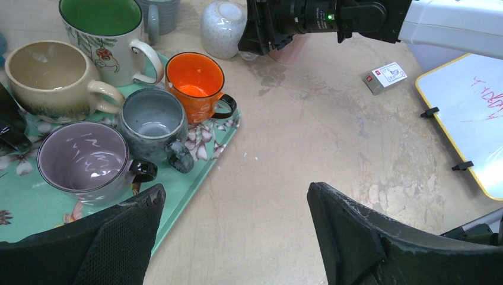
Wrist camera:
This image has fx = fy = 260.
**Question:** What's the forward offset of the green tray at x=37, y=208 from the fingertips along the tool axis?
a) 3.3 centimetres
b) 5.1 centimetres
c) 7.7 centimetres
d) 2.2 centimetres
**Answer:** c

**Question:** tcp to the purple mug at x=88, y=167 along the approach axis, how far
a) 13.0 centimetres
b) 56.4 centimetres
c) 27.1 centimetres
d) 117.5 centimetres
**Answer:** a

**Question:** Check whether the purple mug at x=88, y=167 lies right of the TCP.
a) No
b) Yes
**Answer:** a

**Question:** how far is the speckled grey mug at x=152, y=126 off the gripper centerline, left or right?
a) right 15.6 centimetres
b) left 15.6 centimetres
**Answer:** b

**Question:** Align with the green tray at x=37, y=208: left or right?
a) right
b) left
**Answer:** b

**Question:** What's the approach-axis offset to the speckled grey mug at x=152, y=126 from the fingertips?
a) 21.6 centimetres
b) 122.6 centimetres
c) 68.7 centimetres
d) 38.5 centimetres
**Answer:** a

